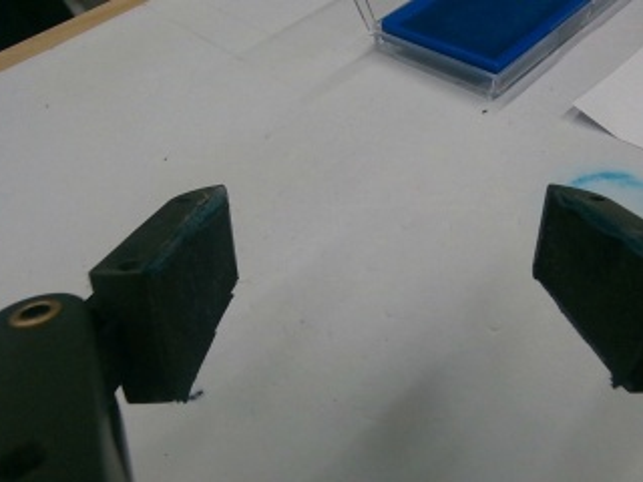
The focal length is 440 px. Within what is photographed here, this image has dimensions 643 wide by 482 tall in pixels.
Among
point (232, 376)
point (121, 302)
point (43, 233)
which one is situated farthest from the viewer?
point (43, 233)

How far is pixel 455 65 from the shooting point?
21.9cm

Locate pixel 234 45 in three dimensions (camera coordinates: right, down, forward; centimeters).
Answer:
(-5.8, -13.2, 29.8)

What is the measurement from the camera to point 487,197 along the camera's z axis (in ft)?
0.575

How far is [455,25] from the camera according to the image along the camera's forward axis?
9.22 inches

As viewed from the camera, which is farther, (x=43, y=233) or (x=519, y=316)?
(x=43, y=233)

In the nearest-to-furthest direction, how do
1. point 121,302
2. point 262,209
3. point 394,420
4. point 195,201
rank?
point 121,302, point 195,201, point 394,420, point 262,209

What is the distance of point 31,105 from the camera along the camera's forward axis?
0.300 meters

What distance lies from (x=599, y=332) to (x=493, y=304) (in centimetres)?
6.5

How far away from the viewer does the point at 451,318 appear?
148mm

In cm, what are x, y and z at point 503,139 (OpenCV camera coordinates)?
(8.4, -4.7, 19.3)

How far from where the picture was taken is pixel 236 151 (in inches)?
8.94

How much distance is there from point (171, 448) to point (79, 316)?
0.090 metres

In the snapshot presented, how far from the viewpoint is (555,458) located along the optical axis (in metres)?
0.116

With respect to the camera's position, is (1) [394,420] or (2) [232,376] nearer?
(1) [394,420]

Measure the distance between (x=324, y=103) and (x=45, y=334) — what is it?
0.645ft

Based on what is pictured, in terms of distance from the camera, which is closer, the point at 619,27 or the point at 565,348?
the point at 565,348

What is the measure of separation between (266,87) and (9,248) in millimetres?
153

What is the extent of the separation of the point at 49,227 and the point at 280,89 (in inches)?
5.46

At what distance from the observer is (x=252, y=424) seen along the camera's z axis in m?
0.141

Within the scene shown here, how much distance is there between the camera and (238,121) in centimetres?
24.3

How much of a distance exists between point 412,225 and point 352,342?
0.180 ft

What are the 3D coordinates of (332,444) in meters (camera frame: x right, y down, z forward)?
(0.004, 0.062, 0.132)
